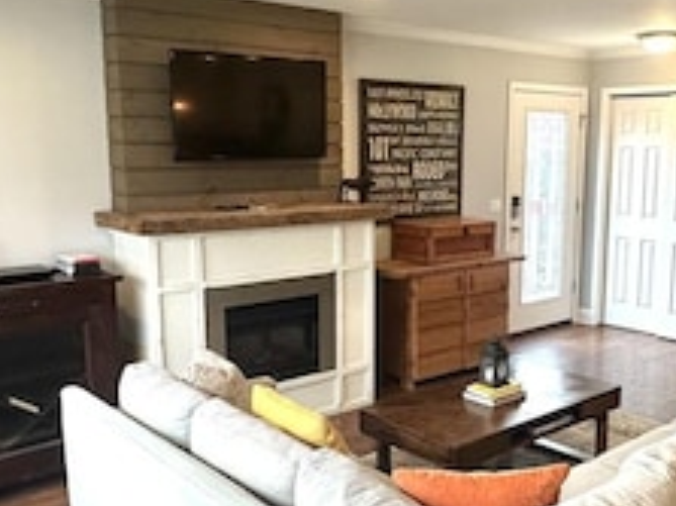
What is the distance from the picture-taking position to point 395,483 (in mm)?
2227

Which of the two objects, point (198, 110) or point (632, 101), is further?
point (632, 101)

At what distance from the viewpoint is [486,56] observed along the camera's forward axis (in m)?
6.60

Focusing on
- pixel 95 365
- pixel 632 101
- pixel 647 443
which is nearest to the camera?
pixel 647 443

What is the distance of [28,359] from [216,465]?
2.01 m

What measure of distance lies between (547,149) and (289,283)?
315 centimetres

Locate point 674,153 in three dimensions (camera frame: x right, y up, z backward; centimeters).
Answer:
(263, 76, -680)

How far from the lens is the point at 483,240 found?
242 inches

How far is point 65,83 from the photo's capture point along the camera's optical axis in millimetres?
4594

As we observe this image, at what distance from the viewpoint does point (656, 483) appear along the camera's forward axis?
1989 millimetres

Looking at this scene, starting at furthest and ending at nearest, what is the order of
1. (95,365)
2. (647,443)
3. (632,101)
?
1. (632,101)
2. (95,365)
3. (647,443)

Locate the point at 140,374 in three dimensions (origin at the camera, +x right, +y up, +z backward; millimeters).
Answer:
(-655, -421, -3016)

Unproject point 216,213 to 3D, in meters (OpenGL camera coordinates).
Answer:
(-0.61, 0.18, -4.72)

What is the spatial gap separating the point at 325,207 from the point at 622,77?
3361mm

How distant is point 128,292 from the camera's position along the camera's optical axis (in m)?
4.73

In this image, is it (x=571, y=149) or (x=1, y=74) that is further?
(x=571, y=149)

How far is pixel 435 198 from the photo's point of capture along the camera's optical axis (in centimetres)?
639

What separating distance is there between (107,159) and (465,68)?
2.82m

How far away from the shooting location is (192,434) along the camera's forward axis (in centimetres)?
260

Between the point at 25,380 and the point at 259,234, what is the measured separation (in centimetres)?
141

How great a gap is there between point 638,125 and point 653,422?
3.13 meters

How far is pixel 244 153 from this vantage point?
198 inches
